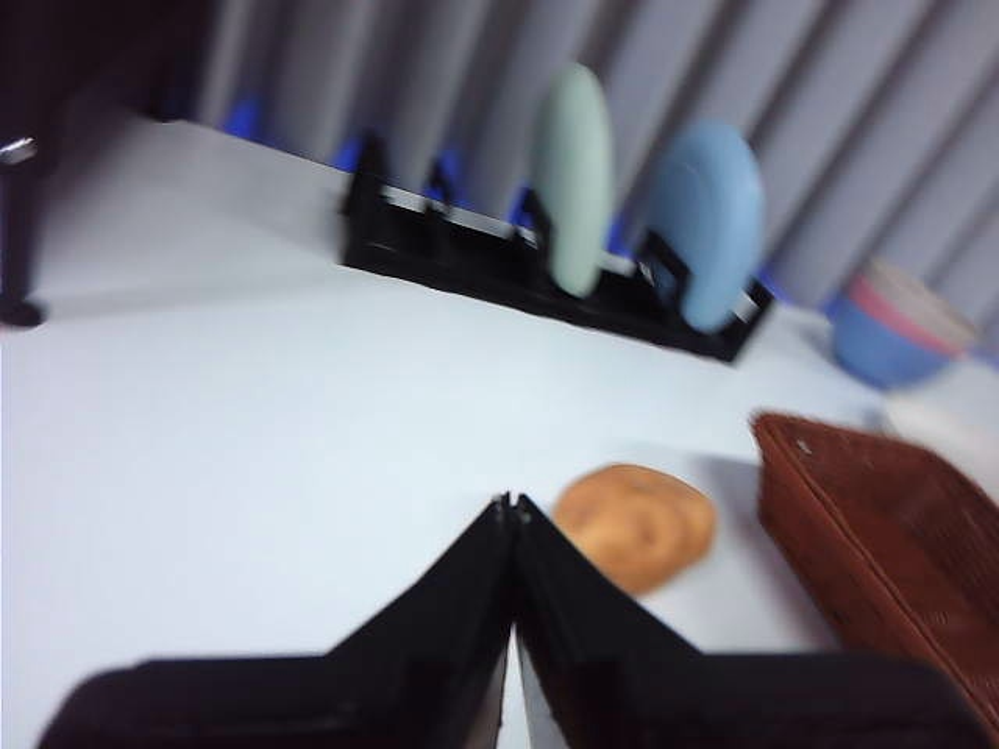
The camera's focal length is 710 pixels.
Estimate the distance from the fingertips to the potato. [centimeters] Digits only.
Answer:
21.6
